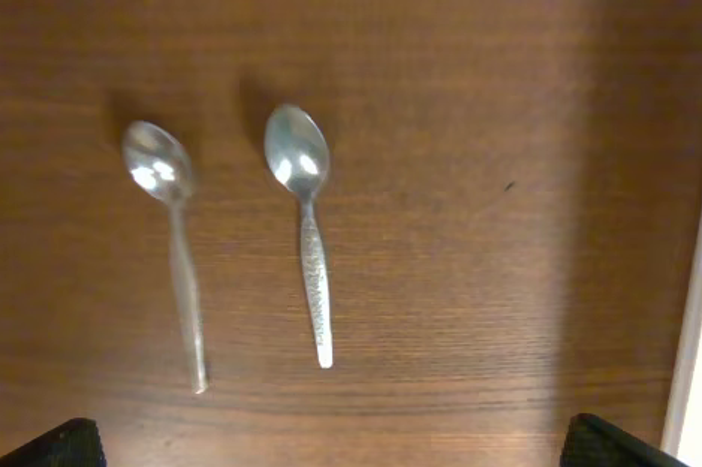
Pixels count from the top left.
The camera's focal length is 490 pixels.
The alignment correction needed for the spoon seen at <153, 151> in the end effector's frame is 80 mm left and 25 mm up.
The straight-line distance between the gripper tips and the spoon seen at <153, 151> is 166 mm.
